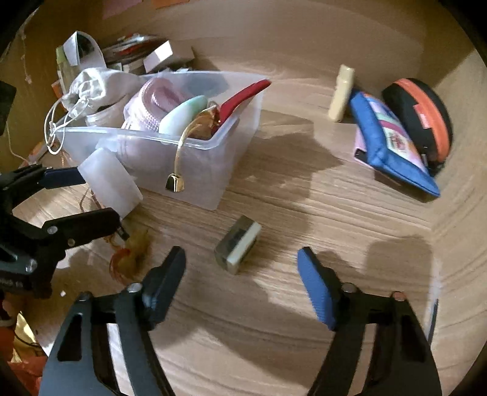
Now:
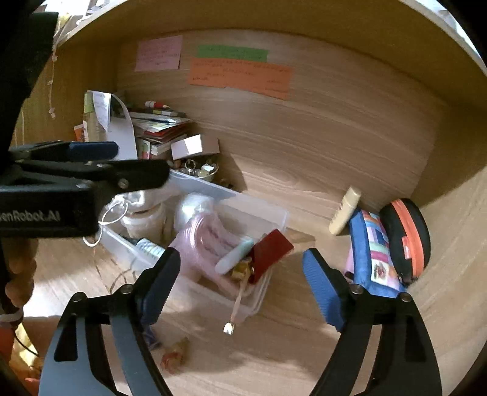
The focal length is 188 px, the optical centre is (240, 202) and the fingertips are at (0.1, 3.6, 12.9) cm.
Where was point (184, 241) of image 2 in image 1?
[133, 103]
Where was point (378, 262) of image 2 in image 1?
[392, 131]
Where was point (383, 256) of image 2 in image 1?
[397, 129]
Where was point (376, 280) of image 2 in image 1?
[395, 150]
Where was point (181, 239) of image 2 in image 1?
[130, 103]
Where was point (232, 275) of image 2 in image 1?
[193, 127]
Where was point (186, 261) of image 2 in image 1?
[136, 122]
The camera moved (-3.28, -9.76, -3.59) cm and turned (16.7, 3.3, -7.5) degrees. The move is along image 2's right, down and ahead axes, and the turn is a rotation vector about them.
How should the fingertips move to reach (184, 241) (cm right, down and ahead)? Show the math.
Match in image 1: (133, 103)
Lens distortion: too large to triangulate
Depth ≈ 18.1 cm
Right of the camera ≈ -5.6 cm
Down from the camera ≈ 3.9 cm
From the fingertips = (right, down, depth) − fingertips = (-5.6, 3.9, 18.1) − (0.1, 3.6, 12.9) = (-5.7, 0.3, 5.2) cm
Between the fingers? no
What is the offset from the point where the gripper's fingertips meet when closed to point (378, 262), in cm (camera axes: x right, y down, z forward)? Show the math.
Match in image 1: (392, 131)
Lens distortion: too large to triangulate
Depth ≈ 20.9 cm
Right of the camera ≈ 20.1 cm
Down from the camera ≈ 8.7 cm
From the fingertips = (right, down, depth) − fingertips = (20.1, 8.7, 20.9) − (0.1, 3.6, 12.9) = (20.0, 5.1, 8.0) cm
Between the fingers? no
